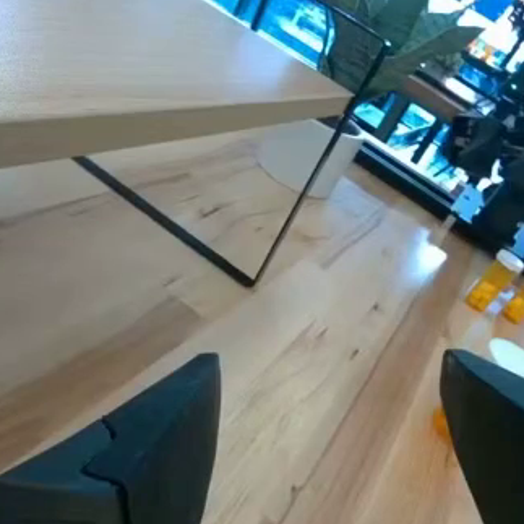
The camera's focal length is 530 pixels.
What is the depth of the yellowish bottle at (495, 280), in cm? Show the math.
Real size ≈ 6.5 cm
Edges: (475, 309), (514, 255)
Size in pixels = sqrt((514 - 475)^2 + (309 - 255)^2) = 67 px
Distance from the camera = focal length * real size / size in pixels = 530 * 6.5 / 67 = 51.4 cm
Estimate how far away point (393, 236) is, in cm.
58.2
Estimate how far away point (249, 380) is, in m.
0.308
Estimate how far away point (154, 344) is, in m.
0.296
